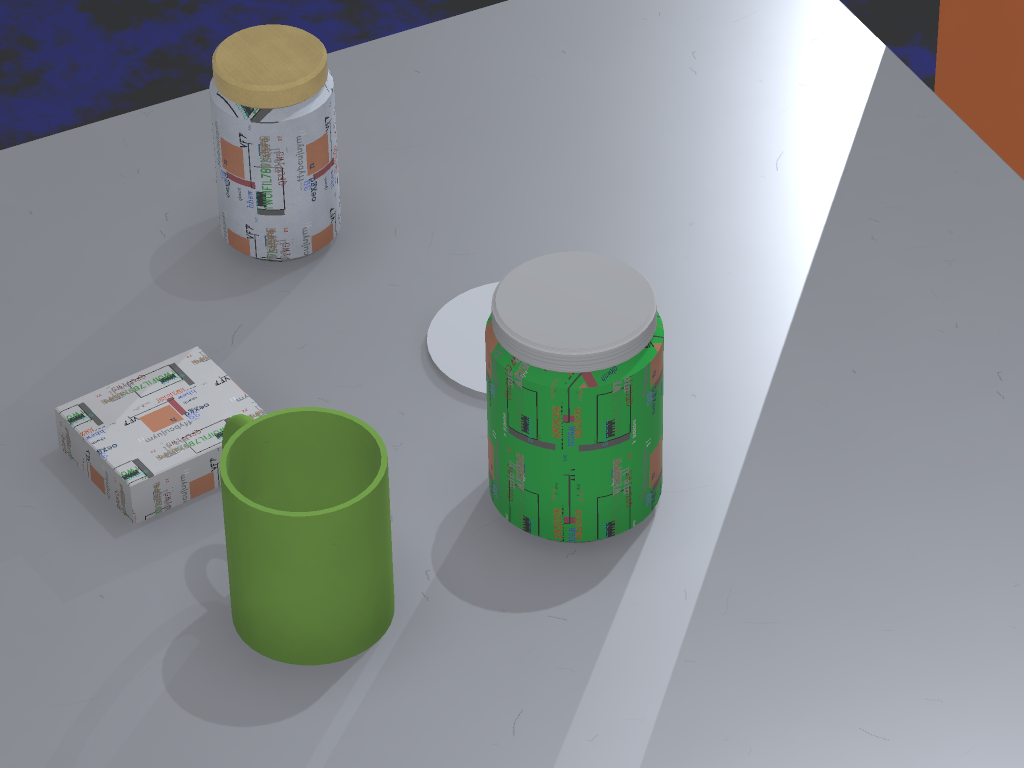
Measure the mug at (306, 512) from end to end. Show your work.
Actual span ~ 12.4 cm
Opposite edges: (300, 407), (315, 664)
Span in pixels = sqrt((315 - 300)**2 + (664 - 407)**2) = 257 px
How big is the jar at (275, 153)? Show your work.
Actual span ~ 12.8 cm
Opposite edges: (266, 25), (284, 260)
Span in pixels = sqrt((284 - 266)**2 + (260 - 25)**2) = 236 px
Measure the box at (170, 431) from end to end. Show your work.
Actual span ~ 9.2 cm
Opposite edges: (83, 471), (248, 396)
Span in pixels = sqrt((248 - 83)**2 + (471 - 396)**2) = 181 px
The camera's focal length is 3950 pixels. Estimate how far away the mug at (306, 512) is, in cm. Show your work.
Depth = focal length * actual span / span in pixels = 3950 * 12.4 / 257 = 190.6 cm
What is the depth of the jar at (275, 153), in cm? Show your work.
Depth = focal length * actual span / span in pixels = 3950 * 12.8 / 236 = 214.2 cm
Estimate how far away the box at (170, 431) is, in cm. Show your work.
Depth = focal length * actual span / span in pixels = 3950 * 9.2 / 181 = 200.8 cm
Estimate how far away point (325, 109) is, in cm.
209.0
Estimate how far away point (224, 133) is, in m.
2.093
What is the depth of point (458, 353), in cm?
207.1
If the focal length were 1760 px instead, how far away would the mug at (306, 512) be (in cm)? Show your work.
Depth = focal length * actual span / span in pixels = 1760 * 12.4 / 257 = 84.9 cm
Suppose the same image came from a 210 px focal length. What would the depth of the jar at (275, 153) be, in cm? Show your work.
Depth = focal length * actual span / span in pixels = 210 * 12.8 / 236 = 11.4 cm
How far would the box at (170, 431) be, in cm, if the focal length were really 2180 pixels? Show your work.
Depth = focal length * actual span / span in pixels = 2180 * 9.2 / 181 = 110.8 cm
